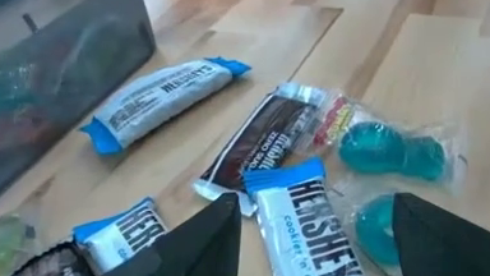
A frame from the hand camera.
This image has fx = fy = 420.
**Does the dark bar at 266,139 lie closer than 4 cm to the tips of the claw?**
no

